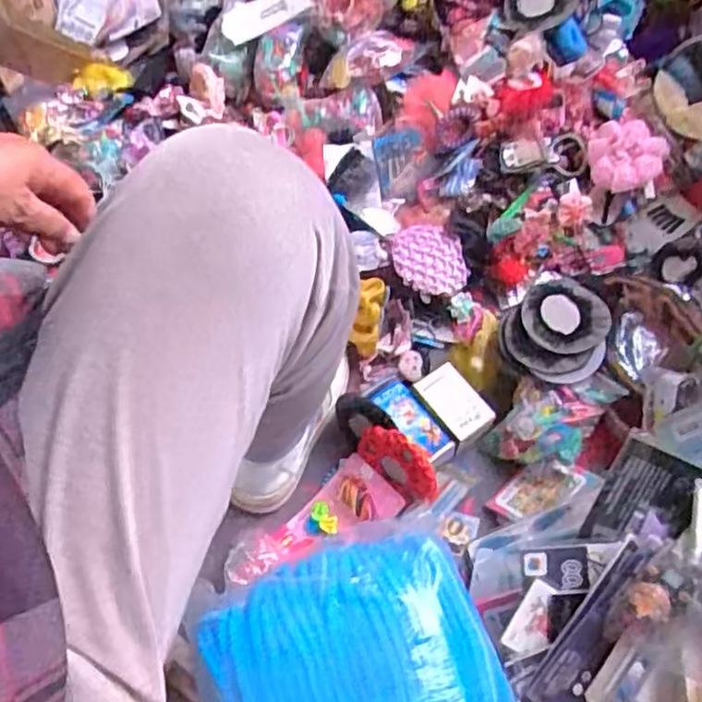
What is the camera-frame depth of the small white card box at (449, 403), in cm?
72.7
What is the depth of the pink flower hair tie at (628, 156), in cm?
82.0
